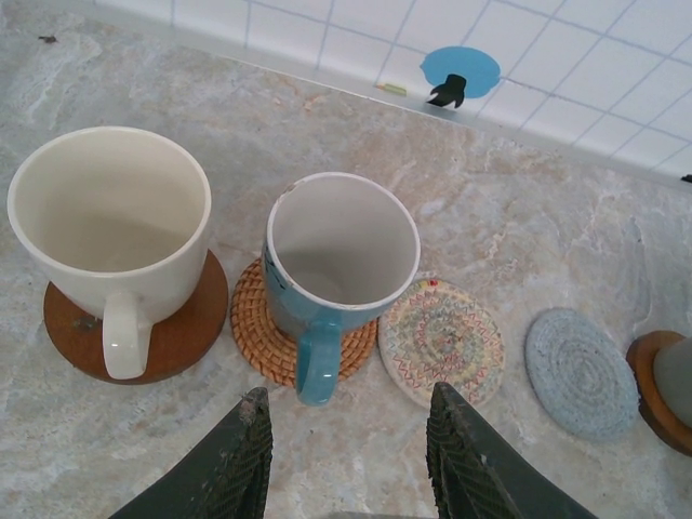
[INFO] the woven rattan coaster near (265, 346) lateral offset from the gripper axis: Left 5.6 cm.
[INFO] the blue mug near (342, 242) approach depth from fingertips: 18.5 cm.
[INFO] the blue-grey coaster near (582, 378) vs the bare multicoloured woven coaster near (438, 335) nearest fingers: The bare multicoloured woven coaster.
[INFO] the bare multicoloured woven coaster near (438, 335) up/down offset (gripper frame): Down 12.9 cm.
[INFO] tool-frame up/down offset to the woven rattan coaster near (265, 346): Down 11.0 cm.
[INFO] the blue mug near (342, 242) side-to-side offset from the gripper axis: Left 0.4 cm.
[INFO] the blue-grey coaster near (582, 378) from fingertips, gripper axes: Right 19.5 cm / down 17.4 cm / forward 19.6 cm.
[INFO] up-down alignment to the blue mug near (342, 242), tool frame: Down 4.5 cm.
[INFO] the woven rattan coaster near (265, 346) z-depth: 28.6 cm.
